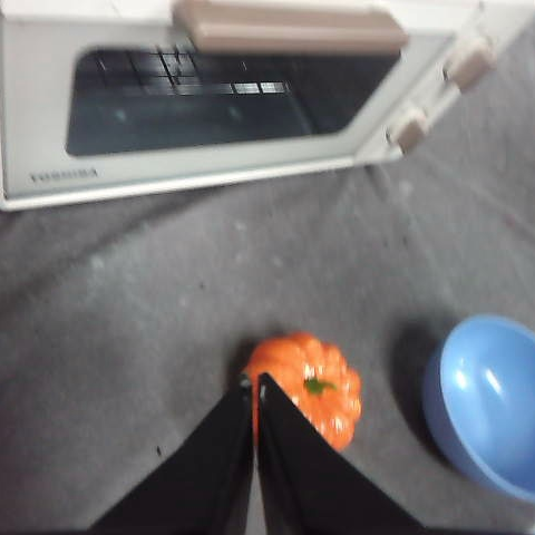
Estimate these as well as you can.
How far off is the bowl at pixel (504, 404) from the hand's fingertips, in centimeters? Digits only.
38.2
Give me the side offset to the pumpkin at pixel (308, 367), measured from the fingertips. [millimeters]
right by 34
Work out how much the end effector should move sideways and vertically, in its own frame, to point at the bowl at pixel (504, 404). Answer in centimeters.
right by 20.9, then down by 18.8
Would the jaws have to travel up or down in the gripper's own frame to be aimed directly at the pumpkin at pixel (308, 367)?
down
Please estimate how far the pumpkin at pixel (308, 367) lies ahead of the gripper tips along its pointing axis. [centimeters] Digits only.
18.6
